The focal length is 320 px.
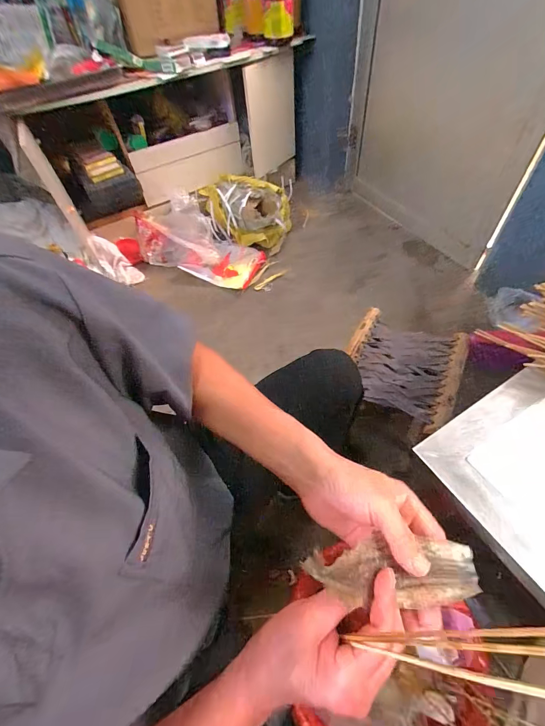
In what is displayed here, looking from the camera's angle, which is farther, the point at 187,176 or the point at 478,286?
the point at 187,176

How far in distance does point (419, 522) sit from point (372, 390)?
0.425 m

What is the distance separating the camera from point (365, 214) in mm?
1449

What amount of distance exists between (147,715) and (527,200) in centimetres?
137.5

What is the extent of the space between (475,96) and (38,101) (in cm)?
140.5

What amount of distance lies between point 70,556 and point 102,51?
142.9 cm

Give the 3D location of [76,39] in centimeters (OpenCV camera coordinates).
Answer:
(-63.9, -105.6, 105.8)

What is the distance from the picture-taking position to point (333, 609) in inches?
9.94

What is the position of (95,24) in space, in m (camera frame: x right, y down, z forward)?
(-0.557, -1.070, 1.025)

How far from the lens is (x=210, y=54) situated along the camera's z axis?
1.036 metres

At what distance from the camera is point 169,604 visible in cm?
29.3

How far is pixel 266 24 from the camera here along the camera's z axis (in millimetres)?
1101

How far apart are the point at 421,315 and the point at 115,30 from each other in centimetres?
149.6

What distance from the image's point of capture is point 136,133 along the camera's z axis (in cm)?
122.7

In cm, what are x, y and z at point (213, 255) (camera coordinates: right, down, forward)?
(-23.2, -42.1, 126.5)

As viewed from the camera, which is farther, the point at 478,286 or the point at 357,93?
the point at 357,93

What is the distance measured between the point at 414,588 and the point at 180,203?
1.480 metres

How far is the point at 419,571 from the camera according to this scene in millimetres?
261

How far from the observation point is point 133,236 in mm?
1323

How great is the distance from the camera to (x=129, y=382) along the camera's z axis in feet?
0.904
